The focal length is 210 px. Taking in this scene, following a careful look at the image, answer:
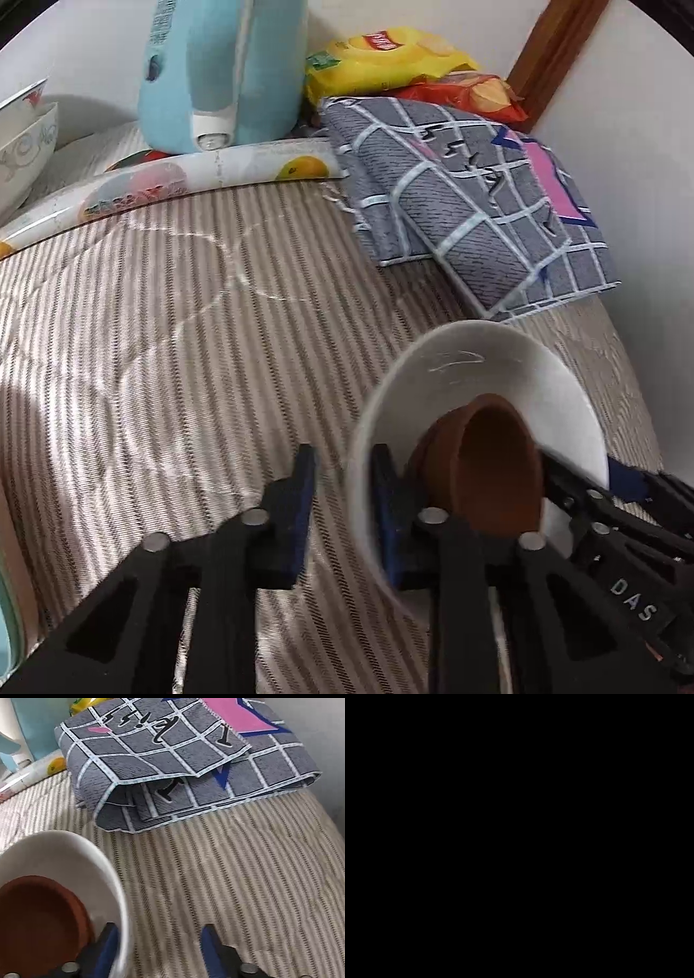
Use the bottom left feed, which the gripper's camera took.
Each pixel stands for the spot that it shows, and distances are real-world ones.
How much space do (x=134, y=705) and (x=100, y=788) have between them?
138 millimetres

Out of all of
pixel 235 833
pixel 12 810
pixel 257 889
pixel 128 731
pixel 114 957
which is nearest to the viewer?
pixel 114 957

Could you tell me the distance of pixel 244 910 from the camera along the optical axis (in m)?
0.137

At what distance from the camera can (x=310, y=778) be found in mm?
185

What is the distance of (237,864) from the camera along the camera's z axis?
157 mm

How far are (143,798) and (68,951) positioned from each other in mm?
136

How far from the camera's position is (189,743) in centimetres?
19.8

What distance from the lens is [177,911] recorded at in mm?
139

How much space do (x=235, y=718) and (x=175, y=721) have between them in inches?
2.66

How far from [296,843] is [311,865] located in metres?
0.025

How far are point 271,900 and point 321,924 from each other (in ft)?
0.174

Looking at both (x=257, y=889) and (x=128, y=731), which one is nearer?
(x=257, y=889)

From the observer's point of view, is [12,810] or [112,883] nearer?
[112,883]

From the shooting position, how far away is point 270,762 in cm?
19.0

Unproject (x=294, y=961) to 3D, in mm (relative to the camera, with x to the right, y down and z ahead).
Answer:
(93, 85, 111)

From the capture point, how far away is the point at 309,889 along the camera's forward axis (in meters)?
0.142

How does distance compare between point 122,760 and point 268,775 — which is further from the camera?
point 268,775

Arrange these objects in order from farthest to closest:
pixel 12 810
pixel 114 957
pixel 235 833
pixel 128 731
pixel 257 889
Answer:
pixel 12 810, pixel 128 731, pixel 235 833, pixel 257 889, pixel 114 957

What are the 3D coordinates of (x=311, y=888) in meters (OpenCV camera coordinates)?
(0.120, 0.036, 0.143)

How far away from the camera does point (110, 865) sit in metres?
0.096

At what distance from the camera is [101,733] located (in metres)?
0.189

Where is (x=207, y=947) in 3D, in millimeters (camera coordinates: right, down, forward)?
(19, 55, 94)

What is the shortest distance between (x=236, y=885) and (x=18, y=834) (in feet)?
0.787
